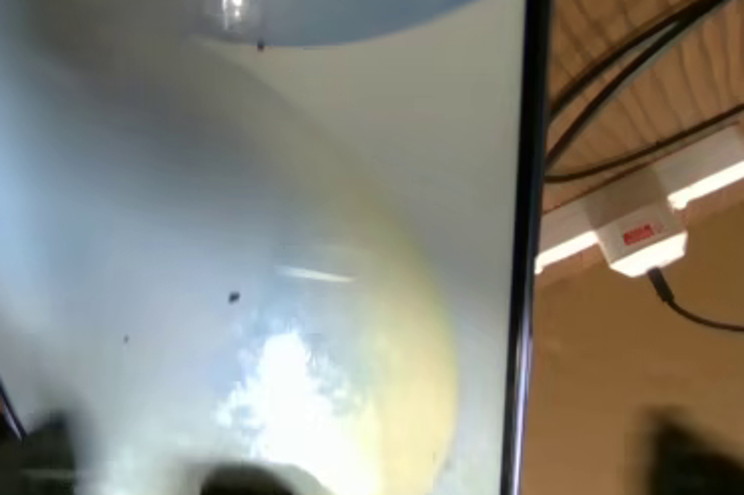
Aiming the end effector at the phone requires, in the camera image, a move up.
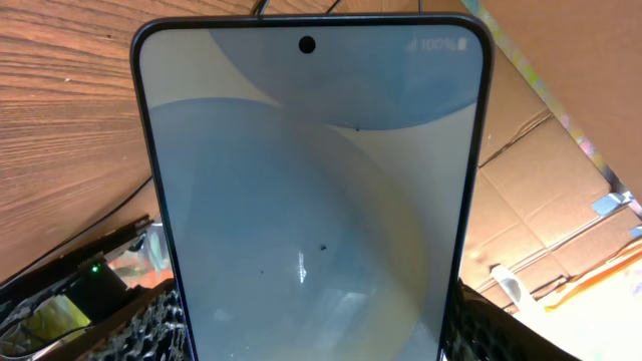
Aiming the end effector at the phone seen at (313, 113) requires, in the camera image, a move up.
